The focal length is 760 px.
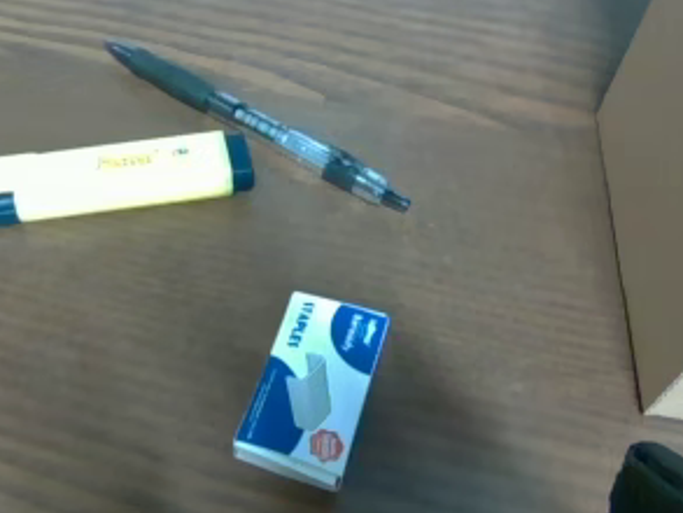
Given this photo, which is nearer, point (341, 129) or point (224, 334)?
point (224, 334)

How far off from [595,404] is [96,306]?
158mm

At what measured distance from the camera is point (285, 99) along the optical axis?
12.03 inches

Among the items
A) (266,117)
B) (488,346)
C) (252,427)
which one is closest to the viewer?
(252,427)

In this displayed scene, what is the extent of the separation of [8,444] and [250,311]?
0.273 feet

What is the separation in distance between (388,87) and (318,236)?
0.279ft

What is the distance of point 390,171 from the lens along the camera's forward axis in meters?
0.289

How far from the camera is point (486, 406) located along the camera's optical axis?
0.779 feet

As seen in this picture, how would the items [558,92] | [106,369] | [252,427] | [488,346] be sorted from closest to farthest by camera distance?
1. [252,427]
2. [106,369]
3. [488,346]
4. [558,92]

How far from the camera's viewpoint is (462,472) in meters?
0.224

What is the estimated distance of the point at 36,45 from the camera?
1.016ft

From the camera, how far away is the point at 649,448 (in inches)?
3.87

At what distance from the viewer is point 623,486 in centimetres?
10.0

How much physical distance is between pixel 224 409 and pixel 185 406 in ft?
0.039

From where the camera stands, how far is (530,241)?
0.908 ft

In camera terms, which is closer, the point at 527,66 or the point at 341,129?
the point at 341,129

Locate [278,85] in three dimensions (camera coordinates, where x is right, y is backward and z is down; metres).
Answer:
(-0.027, -0.311, -0.071)

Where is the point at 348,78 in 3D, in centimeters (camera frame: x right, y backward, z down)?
(0.2, -31.7, -7.5)

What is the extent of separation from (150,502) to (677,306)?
15.7 cm

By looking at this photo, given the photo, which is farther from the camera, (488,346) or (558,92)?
(558,92)

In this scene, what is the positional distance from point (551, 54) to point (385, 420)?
7.59 inches

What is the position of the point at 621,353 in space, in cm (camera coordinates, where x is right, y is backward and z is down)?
(8.8, -25.4, 3.0)

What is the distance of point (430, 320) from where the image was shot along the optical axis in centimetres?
25.3
